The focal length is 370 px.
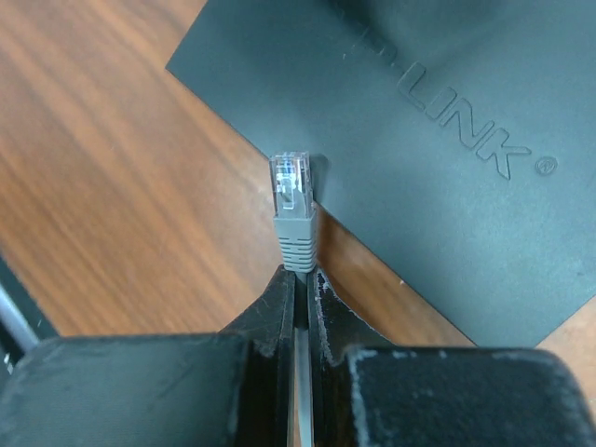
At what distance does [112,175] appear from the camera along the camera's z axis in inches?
6.93

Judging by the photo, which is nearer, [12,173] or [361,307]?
[361,307]

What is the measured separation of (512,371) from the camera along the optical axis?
0.033 m

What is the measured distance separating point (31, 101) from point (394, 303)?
20.4 centimetres

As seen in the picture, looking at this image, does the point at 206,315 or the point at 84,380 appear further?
the point at 206,315

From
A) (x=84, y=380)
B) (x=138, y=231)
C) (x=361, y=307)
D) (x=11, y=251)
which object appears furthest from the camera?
(x=11, y=251)

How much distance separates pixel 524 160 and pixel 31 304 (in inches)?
9.52

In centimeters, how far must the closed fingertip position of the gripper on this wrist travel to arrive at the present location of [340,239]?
2.1

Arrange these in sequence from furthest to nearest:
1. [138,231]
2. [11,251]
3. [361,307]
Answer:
1. [11,251]
2. [138,231]
3. [361,307]

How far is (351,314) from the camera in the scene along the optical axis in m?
0.098

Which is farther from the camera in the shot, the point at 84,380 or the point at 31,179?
the point at 31,179

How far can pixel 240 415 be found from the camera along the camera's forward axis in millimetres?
36

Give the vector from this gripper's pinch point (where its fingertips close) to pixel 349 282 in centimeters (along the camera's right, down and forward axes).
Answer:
(1.9, 0.4, 0.0)

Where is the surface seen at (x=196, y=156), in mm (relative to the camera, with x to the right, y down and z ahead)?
(-49, -32, 164)

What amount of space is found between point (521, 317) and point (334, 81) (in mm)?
103

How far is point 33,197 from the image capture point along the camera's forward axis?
190 millimetres

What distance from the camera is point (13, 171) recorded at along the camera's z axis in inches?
7.56

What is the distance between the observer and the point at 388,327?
0.147 m

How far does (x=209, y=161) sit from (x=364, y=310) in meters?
0.092

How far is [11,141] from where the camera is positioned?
0.191 m

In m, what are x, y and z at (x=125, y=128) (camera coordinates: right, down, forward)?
(-0.085, -0.048, 0.172)

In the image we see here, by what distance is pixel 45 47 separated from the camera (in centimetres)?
18.1

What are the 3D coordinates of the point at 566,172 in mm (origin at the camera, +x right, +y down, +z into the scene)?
(81, -18, 113)

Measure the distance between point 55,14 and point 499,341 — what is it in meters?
0.243

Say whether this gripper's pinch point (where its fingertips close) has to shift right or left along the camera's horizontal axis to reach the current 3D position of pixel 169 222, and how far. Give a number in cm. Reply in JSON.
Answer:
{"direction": "left", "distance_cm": 6.2}

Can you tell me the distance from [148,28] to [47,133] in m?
0.076

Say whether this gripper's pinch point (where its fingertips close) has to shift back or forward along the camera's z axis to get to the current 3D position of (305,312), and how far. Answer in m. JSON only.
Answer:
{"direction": "back", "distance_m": 0.024}
